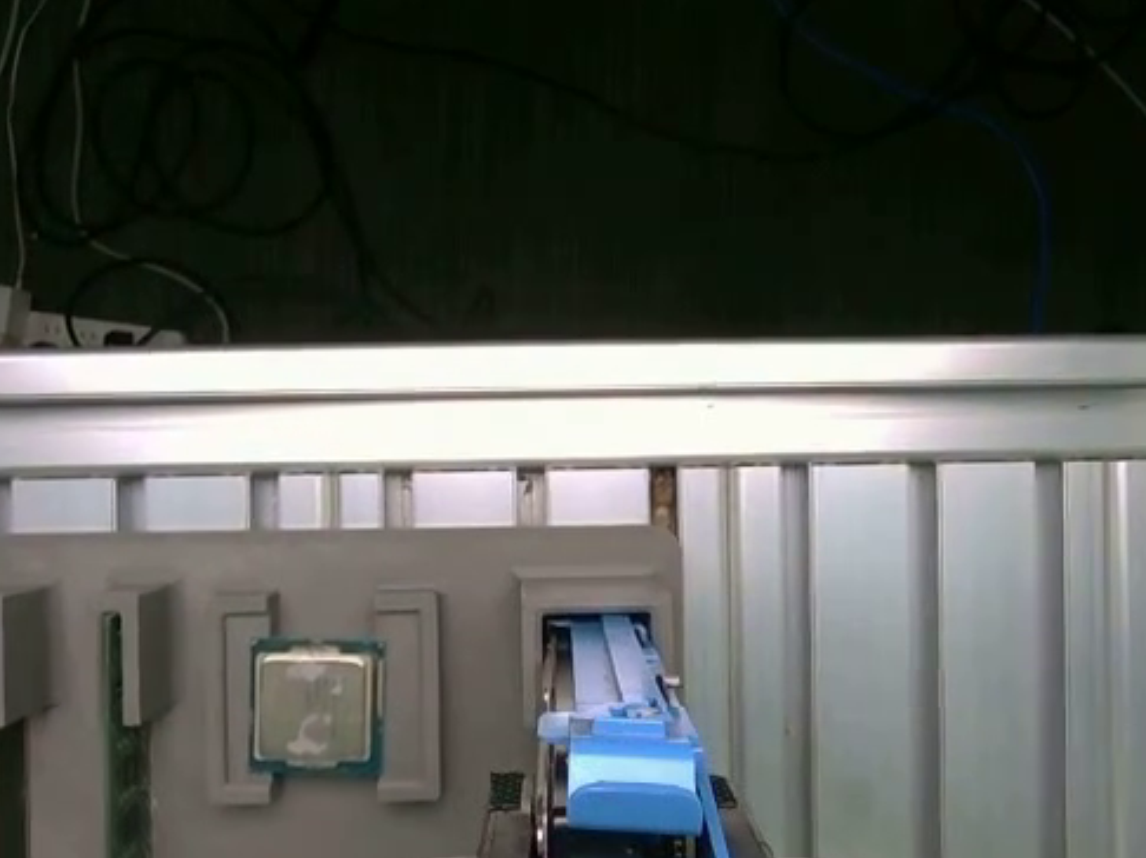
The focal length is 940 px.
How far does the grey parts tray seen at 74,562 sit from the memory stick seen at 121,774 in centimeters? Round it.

Roughly 6 centimetres in a straight line.

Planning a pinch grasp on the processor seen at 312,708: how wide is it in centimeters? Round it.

Probably around 4 centimetres.

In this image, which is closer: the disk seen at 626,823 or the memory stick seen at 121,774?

Going with the disk.

